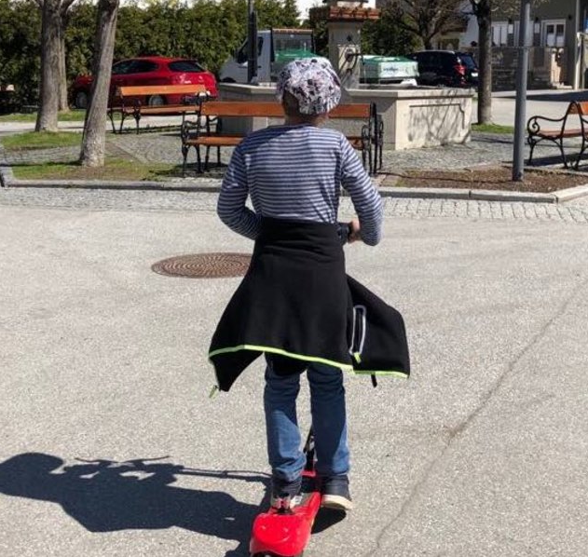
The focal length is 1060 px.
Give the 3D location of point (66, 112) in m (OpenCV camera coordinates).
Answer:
(-6.08, -4.45, 28.27)

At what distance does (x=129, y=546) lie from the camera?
3.89 metres

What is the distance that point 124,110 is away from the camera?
22.2 meters

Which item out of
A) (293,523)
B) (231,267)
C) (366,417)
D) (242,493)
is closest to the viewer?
(293,523)

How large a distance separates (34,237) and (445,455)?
641cm

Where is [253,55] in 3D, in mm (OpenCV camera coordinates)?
(-984, -5479, 25947)

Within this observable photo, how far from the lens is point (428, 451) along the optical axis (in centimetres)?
477

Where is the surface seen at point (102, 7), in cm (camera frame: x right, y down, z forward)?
(-268, -377, 1474)

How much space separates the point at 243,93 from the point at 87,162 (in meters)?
3.82

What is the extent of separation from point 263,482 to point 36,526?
0.94 metres

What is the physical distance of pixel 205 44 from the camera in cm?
3706

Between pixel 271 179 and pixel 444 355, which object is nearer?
pixel 271 179

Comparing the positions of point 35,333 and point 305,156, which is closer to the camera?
point 305,156

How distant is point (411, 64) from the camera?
2932 centimetres

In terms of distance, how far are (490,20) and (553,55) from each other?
1125 inches

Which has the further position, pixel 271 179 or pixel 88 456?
pixel 88 456

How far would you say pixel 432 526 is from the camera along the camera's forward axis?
4.04 metres

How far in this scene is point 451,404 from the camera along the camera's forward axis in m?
5.40

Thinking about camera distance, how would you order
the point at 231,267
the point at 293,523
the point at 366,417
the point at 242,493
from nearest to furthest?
the point at 293,523 < the point at 242,493 < the point at 366,417 < the point at 231,267

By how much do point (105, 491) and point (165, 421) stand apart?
81 centimetres

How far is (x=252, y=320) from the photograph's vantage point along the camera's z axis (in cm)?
358

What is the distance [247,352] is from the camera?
3.65m

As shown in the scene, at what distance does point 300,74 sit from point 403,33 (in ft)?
152
